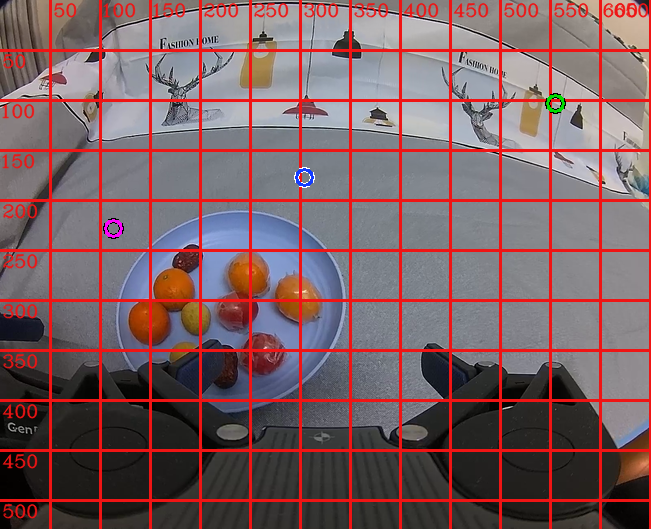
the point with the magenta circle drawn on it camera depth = 31.2 centimetres
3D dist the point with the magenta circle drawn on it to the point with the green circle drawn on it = 94.0 centimetres
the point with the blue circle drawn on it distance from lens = 39.0 centimetres
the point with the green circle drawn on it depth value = 50.4 centimetres
